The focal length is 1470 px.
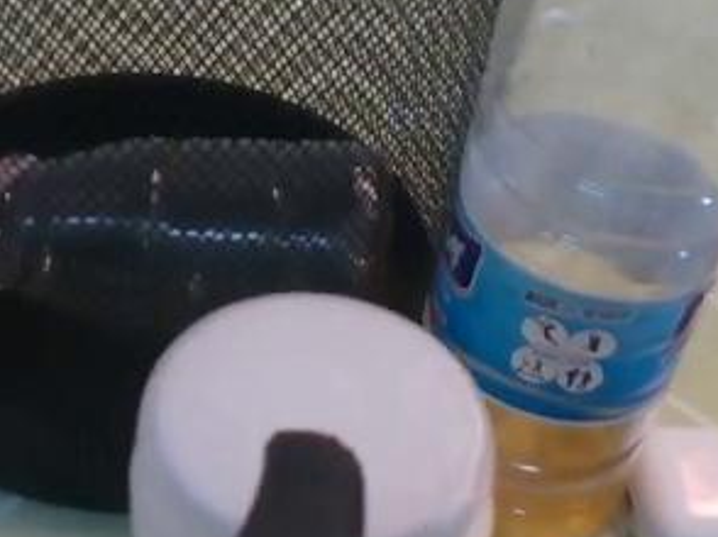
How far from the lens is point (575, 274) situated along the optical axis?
1.072 ft

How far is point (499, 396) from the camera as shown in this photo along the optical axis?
0.35m

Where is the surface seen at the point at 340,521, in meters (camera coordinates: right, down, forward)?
(-0.001, 0.016, 0.096)

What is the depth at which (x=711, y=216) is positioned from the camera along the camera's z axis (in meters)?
0.32

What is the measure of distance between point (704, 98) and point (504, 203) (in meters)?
0.05

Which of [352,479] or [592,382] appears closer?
[352,479]

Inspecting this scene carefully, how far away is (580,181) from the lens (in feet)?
1.03

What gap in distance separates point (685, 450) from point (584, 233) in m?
0.10

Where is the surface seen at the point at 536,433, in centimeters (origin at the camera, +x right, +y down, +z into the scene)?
(4.2, 3.9, 35.9)

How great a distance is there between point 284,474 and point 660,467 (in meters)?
0.30

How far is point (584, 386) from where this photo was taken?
344mm

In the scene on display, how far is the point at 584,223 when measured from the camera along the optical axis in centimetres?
32.0

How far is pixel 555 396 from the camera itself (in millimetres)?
347

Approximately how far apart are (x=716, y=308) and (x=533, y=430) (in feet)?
0.44

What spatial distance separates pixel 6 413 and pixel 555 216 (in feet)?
0.51

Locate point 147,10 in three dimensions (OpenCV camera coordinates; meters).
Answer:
(-0.044, -0.054, 0.306)

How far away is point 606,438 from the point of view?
361 millimetres

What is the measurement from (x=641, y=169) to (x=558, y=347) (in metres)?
0.05

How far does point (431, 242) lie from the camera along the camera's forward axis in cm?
37.0
